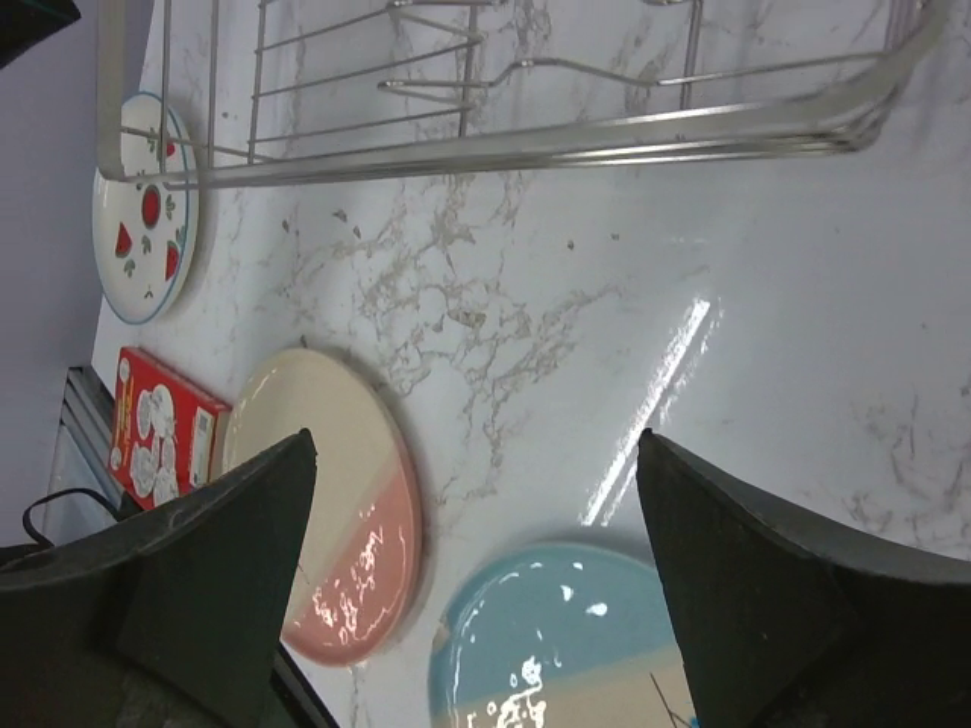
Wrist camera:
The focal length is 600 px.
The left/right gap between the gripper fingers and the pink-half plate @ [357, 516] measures 7.6 cm left.
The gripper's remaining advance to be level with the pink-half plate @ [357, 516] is 8.9 cm.
